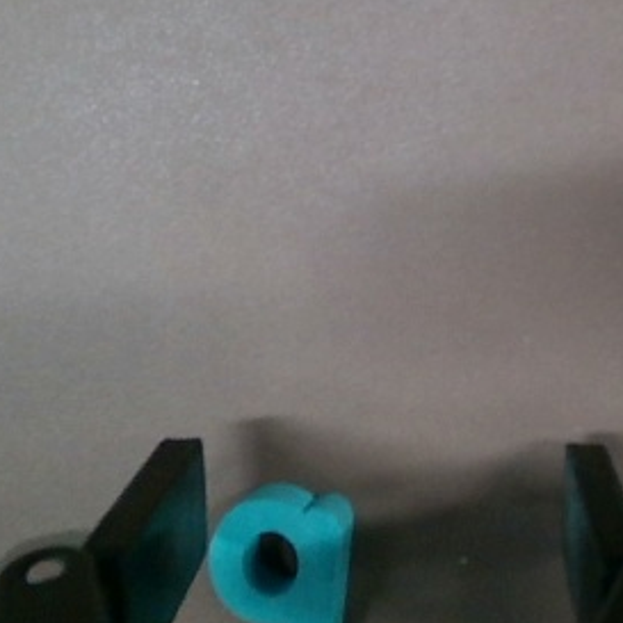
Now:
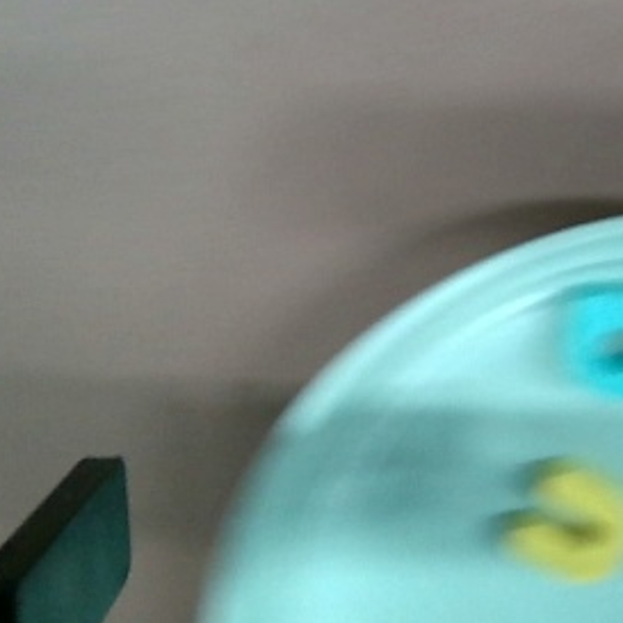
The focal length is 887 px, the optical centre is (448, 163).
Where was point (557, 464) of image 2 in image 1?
out of view
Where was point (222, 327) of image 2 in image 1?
out of view
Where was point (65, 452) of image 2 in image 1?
out of view
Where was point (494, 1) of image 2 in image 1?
out of view
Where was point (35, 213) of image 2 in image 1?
out of view
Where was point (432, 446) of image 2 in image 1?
out of view
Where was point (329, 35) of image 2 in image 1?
out of view
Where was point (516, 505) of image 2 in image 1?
out of view
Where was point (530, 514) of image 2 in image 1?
out of view
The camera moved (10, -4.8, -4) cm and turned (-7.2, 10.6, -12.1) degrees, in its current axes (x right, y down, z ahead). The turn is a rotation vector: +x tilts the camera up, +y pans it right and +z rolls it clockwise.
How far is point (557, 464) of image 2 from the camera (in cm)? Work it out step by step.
In image 1: out of view, so can't triangulate
Depth by eye: about 19.9 cm
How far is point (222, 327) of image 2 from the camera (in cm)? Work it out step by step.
In image 1: out of view, so can't triangulate
Depth by eye: about 19.9 cm
